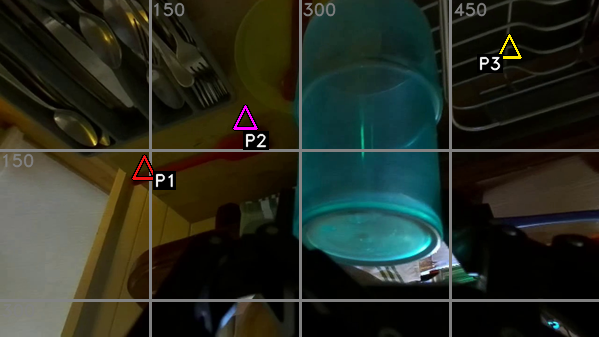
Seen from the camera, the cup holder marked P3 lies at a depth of 40.0 centimetres.
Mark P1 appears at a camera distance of 59.2 centimetres.
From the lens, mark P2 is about 52.4 centimetres away.
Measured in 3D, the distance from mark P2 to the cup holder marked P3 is 35.7 centimetres.
